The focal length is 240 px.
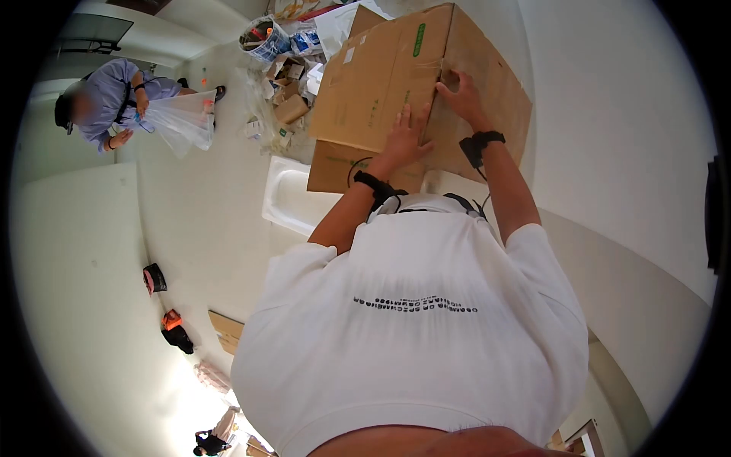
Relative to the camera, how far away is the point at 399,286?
0.286m

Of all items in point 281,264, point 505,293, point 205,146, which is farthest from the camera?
point 205,146

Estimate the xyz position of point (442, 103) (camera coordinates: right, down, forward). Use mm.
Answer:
(182, -273, 503)

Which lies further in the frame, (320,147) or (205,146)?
(205,146)

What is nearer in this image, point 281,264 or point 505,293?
point 505,293

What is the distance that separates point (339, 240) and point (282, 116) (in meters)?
1.305

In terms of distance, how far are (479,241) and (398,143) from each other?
268 millimetres

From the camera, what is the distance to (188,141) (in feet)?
3.723

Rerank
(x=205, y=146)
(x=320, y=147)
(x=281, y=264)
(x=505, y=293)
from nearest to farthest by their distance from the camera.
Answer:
(x=505, y=293) → (x=281, y=264) → (x=320, y=147) → (x=205, y=146)

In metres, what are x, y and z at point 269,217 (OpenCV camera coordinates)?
(-0.725, 0.011, 1.633)

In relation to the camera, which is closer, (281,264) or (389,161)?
(281,264)

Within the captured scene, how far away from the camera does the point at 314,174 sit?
3.282 ft

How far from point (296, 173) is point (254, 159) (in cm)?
35.7

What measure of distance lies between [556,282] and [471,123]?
13.73 inches

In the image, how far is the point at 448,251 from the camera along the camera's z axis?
33.8 centimetres

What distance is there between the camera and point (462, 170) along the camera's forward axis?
62.9 cm

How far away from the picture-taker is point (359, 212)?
1.457 ft

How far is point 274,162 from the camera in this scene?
1.457 m

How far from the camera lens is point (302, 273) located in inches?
13.48

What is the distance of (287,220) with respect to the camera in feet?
5.267

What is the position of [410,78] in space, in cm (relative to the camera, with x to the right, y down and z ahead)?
(11.3, -36.2, 53.7)

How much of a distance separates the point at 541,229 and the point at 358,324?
308 mm

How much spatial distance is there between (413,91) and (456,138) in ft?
0.541
